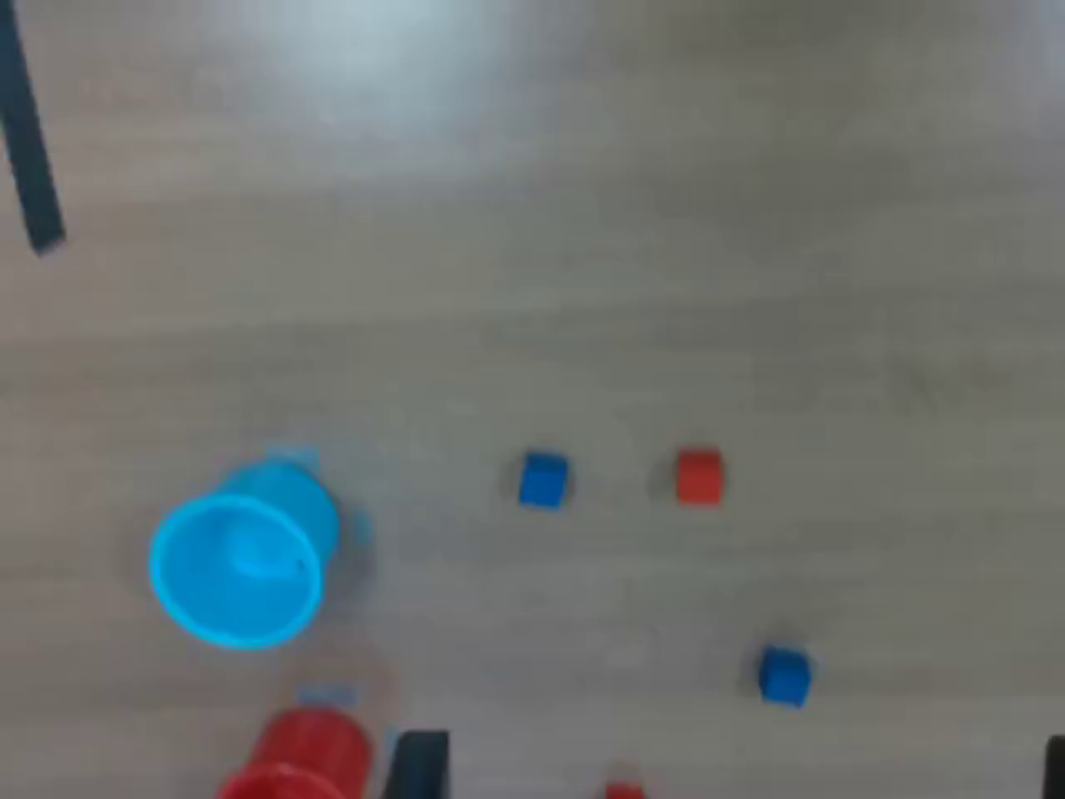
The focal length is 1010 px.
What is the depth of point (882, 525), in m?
0.627
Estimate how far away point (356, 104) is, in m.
0.564
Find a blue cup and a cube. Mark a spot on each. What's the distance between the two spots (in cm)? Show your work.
Blue cup: pixel (238, 561), depth ≈ 66.0 cm
Cube: pixel (544, 475), depth ≈ 60.1 cm
Difference across the image ≈ 20.6 cm
Depth difference = 66.0 - 60.1 = 5.9 cm
Distance = √(difference across the image² + depth difference²) = √(20.6² + 5.9²) = 21.4 cm
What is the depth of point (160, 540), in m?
0.580
